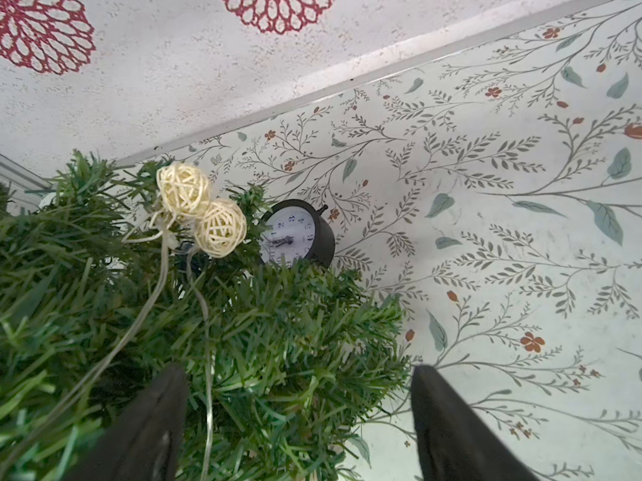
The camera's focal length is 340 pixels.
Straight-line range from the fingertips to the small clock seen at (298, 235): 28cm.
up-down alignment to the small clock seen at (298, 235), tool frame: 11cm down.
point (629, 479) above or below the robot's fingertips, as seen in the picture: Below.
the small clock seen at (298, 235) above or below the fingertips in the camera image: Above.
